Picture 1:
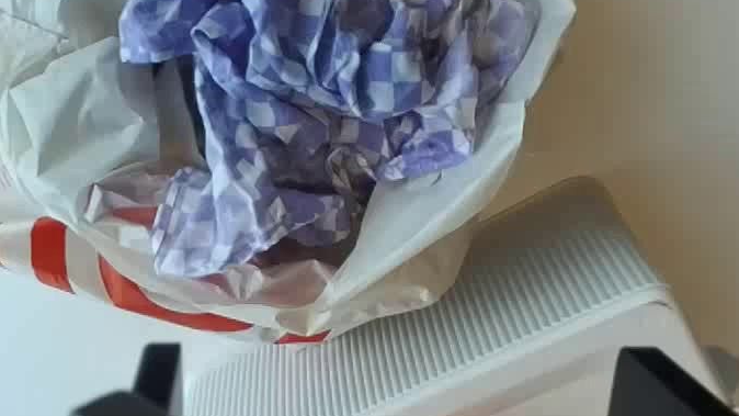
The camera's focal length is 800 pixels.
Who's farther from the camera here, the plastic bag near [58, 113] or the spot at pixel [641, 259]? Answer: the spot at pixel [641, 259]
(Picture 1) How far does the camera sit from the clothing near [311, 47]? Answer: approximately 399 mm
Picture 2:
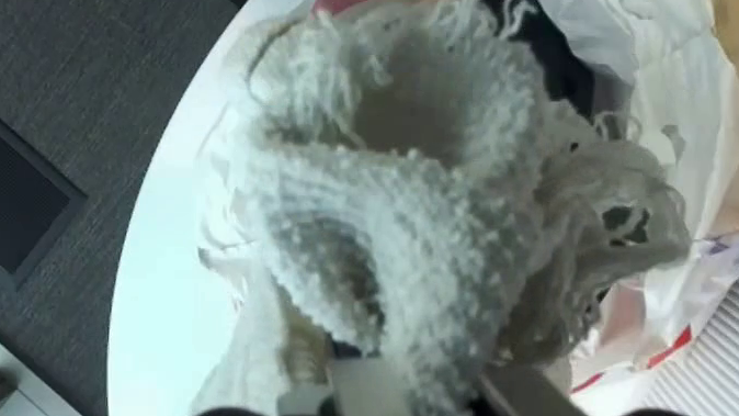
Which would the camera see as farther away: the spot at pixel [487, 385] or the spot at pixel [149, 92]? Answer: the spot at pixel [149, 92]
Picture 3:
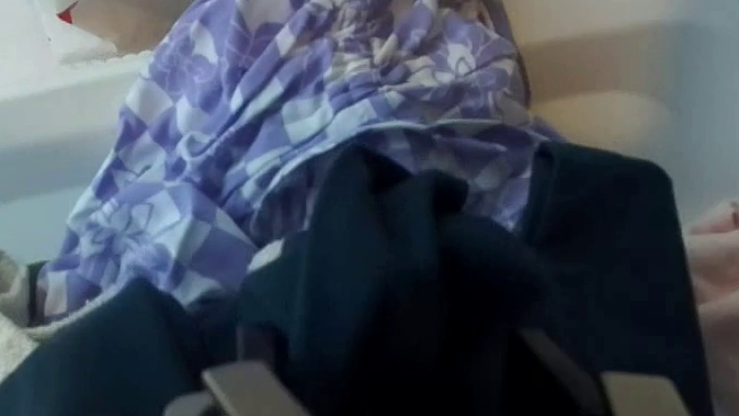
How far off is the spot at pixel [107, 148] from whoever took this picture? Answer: approximately 292 mm
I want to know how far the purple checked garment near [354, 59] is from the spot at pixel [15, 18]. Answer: approximately 269 mm
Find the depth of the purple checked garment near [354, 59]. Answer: approximately 237 mm
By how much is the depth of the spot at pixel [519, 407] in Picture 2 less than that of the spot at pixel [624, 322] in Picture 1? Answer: 370 mm
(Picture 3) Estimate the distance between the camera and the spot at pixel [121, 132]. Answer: approximately 280 mm
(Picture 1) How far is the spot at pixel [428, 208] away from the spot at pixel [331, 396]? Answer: approximately 171 mm
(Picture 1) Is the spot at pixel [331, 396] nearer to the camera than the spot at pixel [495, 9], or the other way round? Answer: the spot at pixel [495, 9]
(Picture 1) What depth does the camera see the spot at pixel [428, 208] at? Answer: approximately 441 mm
